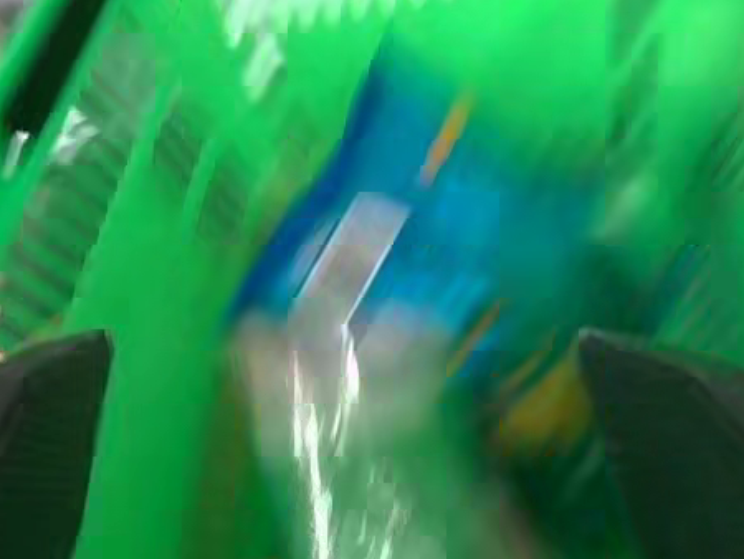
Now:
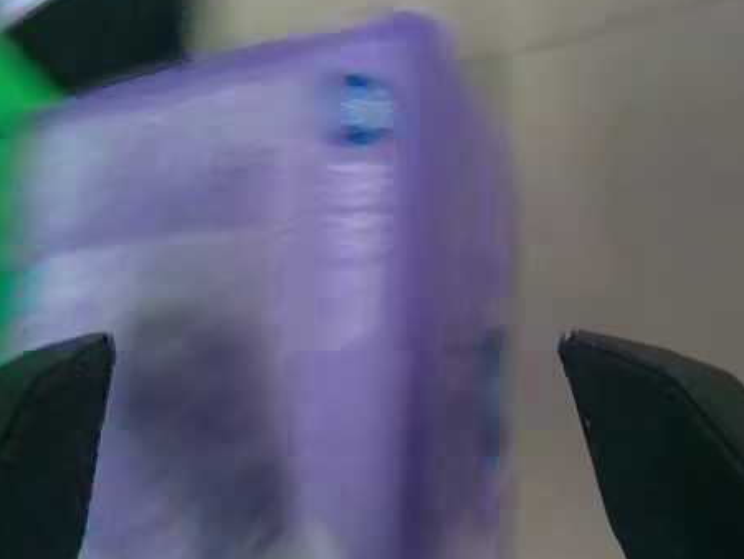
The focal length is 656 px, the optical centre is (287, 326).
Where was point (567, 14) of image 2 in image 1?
out of view
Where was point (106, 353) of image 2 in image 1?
on the gripper
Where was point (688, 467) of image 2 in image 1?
on the gripper
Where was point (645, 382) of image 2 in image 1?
on the gripper
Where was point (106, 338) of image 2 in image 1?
on the gripper
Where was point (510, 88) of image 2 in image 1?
out of view
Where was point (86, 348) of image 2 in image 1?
on the gripper
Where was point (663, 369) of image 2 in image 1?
on the gripper
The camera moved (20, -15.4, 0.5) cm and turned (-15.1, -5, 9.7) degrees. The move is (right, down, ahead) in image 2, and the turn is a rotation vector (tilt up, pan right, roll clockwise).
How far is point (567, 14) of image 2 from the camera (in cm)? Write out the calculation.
In image 1: out of view, so can't triangulate
Estimated depth ≈ 14.4 cm
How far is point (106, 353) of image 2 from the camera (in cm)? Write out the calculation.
In image 1: it moves with the camera, so can't triangulate
Estimated depth ≈ 9.2 cm
